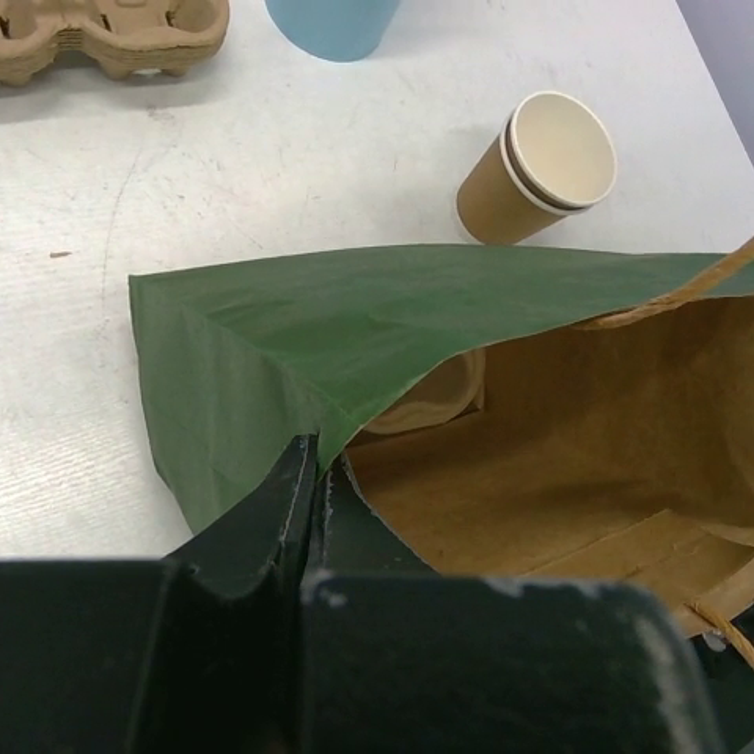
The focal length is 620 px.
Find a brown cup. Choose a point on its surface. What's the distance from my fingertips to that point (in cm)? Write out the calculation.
Where the fingertips would meet: at (318, 455), depth ≈ 14.9 cm
Brown cup: at (547, 168), depth ≈ 41.0 cm
Forward = object depth − fingertip depth = 41.0 − 14.9 = 26.1 cm
Right of the fingertips ≈ 14.4 cm
Down from the fingertips ≈ -16.1 cm
Distance = √(forward² + right² + down²) = √(26.1² + 14.4² + (-16.1)²) = 33.9 cm
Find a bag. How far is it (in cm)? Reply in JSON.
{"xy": [654, 443], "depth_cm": 28.5}
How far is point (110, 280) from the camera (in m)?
0.395
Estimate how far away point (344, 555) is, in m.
0.080
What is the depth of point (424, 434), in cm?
37.0
